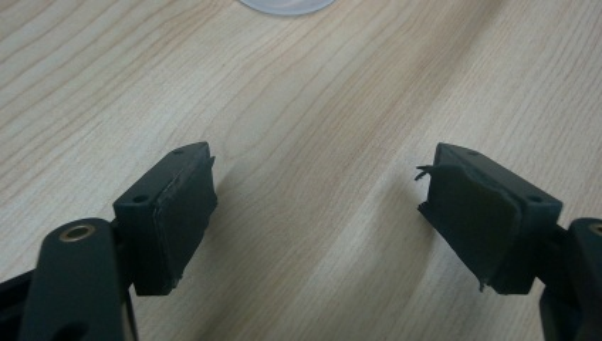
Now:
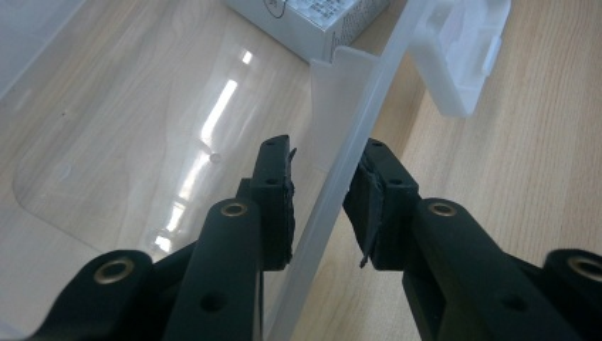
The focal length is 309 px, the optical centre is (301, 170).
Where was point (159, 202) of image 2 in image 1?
out of view
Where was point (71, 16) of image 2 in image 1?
out of view
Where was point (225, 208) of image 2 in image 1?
on the gripper
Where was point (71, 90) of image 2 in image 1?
out of view
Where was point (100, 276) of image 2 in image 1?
on the gripper
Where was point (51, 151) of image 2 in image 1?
out of view
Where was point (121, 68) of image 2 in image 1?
out of view
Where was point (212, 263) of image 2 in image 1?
on the gripper
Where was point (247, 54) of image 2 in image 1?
out of view
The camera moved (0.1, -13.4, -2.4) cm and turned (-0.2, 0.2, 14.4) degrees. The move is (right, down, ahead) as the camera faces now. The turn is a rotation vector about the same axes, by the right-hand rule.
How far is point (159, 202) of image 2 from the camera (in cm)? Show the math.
Same point in image 1: out of view, so can't triangulate
Estimated depth ≈ 17.2 cm
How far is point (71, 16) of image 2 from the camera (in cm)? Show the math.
Same point in image 1: out of view, so can't triangulate
Estimated depth ≈ 21.5 cm
